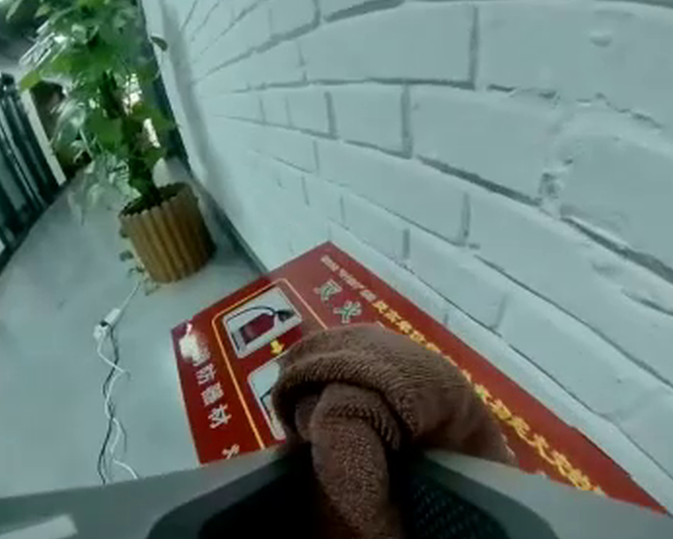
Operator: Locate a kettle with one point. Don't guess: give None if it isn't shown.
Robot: None
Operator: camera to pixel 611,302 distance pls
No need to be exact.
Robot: about 127mm
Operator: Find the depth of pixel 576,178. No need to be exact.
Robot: about 127mm
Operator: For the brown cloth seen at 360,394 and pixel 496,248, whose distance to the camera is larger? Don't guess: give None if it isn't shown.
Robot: pixel 496,248
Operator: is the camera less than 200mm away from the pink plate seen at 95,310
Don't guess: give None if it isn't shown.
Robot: None
